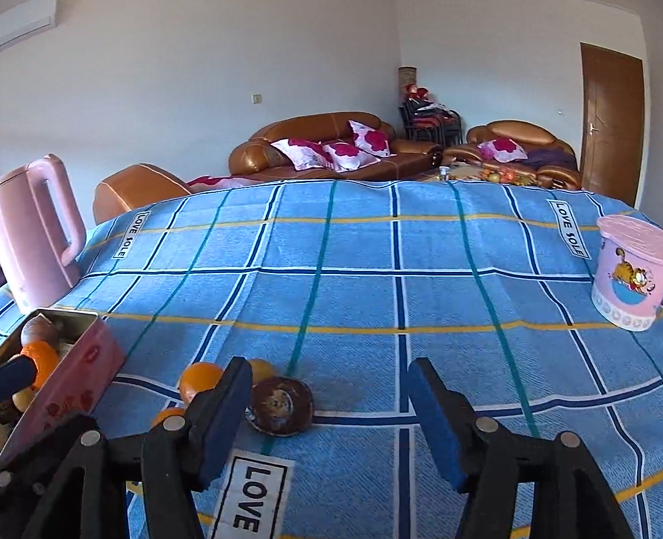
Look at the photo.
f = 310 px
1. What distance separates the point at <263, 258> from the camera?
It's 0.32 m away.
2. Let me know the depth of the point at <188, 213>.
0.40 m.
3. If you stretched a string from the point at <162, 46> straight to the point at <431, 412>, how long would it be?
roughly 2.72 m
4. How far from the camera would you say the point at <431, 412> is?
Depth: 0.09 m.
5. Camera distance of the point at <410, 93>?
About 3.39 m.
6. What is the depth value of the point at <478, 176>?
It's 1.78 m away.
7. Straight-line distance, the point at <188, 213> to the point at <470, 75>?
Just about 4.19 m.
